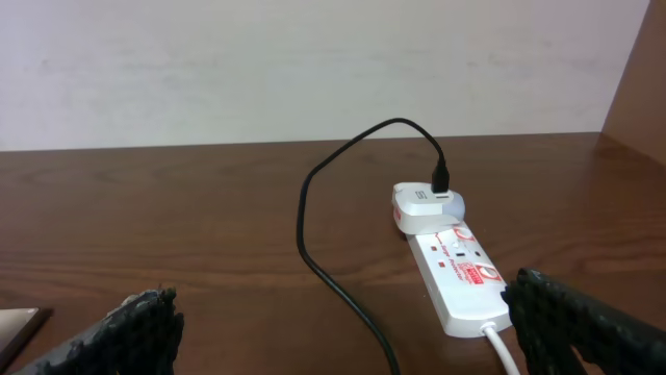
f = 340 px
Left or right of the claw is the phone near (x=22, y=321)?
left
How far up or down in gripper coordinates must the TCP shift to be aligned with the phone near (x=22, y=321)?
14.6 centimeters down
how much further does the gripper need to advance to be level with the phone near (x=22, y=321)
13.2 centimeters
